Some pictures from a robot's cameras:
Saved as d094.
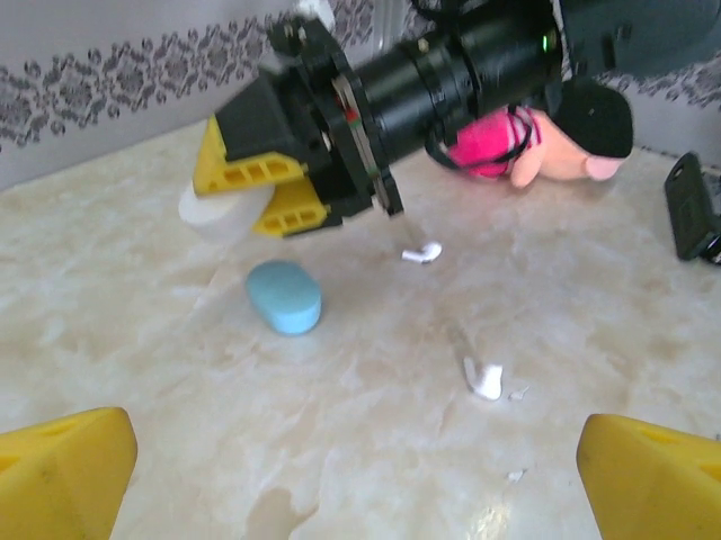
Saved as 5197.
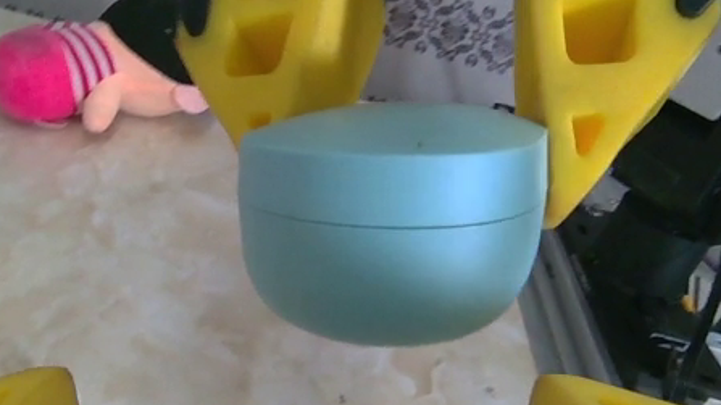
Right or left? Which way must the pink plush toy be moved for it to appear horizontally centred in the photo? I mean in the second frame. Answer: Right.
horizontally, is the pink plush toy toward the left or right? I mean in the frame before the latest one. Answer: Right.
